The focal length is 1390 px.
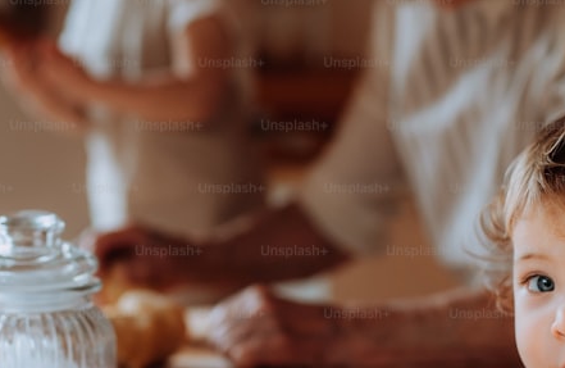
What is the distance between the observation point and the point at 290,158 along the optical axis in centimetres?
295

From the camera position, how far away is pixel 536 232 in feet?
2.78

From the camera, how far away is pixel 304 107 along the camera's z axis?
3205mm

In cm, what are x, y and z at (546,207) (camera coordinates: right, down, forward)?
(16, 1, 84)

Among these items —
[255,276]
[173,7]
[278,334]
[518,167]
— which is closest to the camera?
[518,167]

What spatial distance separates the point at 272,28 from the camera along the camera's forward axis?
10.8 ft

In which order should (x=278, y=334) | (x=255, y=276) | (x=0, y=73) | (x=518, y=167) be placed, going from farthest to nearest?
(x=0, y=73) > (x=255, y=276) > (x=278, y=334) > (x=518, y=167)

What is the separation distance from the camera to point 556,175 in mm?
845

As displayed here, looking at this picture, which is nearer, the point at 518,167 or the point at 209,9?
the point at 518,167

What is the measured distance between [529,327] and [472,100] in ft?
2.72

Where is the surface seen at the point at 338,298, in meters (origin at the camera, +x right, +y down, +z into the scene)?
(0.10, 0.20, 2.46)

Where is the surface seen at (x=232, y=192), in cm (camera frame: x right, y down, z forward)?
(-8, 1, 223)

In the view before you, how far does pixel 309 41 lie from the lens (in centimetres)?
334

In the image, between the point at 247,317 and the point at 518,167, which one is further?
the point at 247,317

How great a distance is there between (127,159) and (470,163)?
2.41 ft

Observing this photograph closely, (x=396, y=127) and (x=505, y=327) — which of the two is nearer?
(x=505, y=327)

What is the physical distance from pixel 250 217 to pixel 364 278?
0.51m

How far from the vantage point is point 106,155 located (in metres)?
2.28

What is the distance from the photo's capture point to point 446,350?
1283 mm

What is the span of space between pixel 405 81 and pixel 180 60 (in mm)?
470

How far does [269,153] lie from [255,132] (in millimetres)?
53

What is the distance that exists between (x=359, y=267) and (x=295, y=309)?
121 centimetres

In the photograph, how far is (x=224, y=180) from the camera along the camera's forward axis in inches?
87.7
